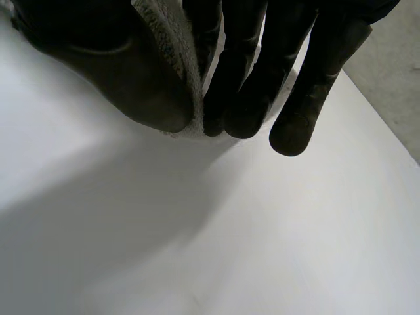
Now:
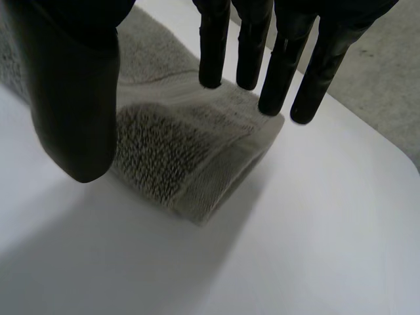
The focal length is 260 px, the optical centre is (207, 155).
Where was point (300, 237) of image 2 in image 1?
[303, 226]
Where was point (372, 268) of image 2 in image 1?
[350, 259]
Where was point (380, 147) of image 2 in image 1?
[401, 164]
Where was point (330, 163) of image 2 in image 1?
[345, 174]
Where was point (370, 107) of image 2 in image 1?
[405, 124]
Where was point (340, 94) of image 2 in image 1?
[380, 105]
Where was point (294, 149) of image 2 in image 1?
[318, 158]
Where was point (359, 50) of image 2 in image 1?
[412, 68]
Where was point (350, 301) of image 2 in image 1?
[325, 275]
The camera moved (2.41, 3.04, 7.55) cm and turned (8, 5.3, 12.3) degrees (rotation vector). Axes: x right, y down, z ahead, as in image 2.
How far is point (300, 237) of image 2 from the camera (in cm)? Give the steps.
Same point in image 1: (303, 226)
Lens distortion: small
Without the rotation = (303, 226) rotated by (-8, -5.3, -12.3) degrees = (297, 243)
Disparity in y = 243 - 237 = 6 px, too small to triangulate
Estimated depth ≈ 18.6 cm
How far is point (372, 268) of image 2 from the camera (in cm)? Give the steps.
Same point in image 1: (350, 259)
Lens distortion: small
Without the rotation = (350, 259) rotated by (-8, -5.3, -12.3) degrees = (350, 265)
Disparity in x = 350 - 372 = -22 px
Pixels from centre = 350 - 207 = 143 px
Depth = (focal length * move right - pixels from centre * move ahead) / disparity = (260 * 2.41 - 143 * 7.55) / (-22) = (626.6 - 1079.65) / (-22) = -453.05 / (-22) = 20.6 cm
